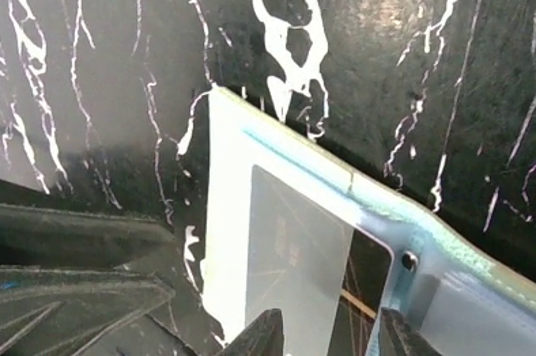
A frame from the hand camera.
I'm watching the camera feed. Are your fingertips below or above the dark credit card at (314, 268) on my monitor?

below

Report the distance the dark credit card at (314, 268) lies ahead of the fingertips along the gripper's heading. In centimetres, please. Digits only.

2.2

